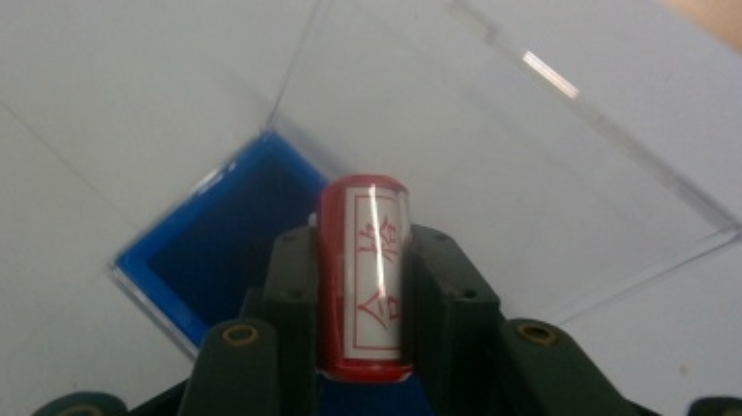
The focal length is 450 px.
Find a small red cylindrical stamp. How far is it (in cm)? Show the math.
Position in the image: (365, 355)
Edge pixels: (362, 175), (366, 381)
Span in the image = sqrt((366 - 362)^2 + (381 - 175)^2) = 206 px
Actual span ≈ 4.5 cm
Distance from the camera = focal length * actual span / span in the image = 450 * 4.5 / 206 = 9.8 cm
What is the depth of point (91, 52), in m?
0.209
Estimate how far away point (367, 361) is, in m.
0.090
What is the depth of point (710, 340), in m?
0.208
